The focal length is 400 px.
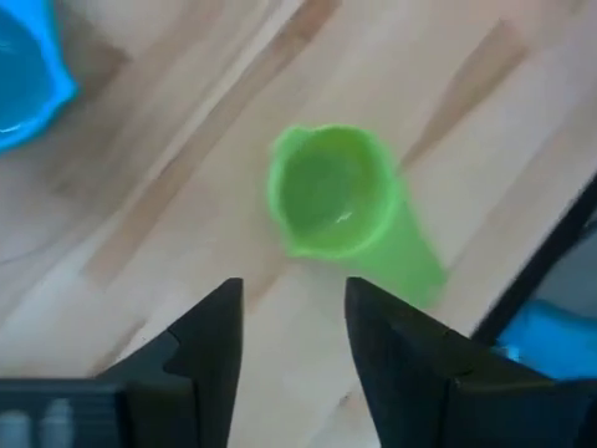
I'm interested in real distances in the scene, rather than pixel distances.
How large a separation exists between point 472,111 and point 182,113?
177 mm

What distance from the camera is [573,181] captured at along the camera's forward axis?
298 mm

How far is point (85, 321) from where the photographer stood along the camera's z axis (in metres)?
0.200

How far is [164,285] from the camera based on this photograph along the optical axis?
0.212 m

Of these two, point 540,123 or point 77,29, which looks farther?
point 540,123

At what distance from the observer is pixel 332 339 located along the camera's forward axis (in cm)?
25.3

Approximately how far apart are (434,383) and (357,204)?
0.540 ft

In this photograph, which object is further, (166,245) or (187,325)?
(166,245)

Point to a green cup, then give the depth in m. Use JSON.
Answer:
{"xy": [332, 198], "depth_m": 0.226}

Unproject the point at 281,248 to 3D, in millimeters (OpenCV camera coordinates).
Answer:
(-10, 14, 231)

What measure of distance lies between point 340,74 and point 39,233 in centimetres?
17.8

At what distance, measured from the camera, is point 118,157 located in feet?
0.634

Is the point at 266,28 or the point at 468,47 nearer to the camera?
the point at 266,28

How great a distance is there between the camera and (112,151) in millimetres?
192

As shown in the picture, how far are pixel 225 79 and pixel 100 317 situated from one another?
0.462 ft

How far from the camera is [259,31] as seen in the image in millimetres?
207

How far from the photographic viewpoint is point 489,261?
28.5 centimetres

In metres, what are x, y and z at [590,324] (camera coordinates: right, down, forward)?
(0.218, 0.075, 0.320)
